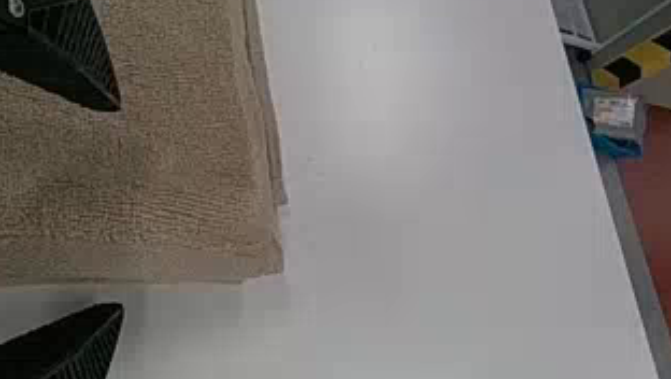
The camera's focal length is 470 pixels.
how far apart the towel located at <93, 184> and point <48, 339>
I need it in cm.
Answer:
about 6.0 centimetres
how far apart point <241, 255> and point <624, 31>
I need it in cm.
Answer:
about 219.0 centimetres
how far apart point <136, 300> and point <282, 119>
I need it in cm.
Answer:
about 12.6 centimetres
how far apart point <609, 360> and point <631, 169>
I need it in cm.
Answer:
about 200.1 centimetres
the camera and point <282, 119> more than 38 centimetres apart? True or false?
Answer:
false
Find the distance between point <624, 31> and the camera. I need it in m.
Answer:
about 1.939 metres
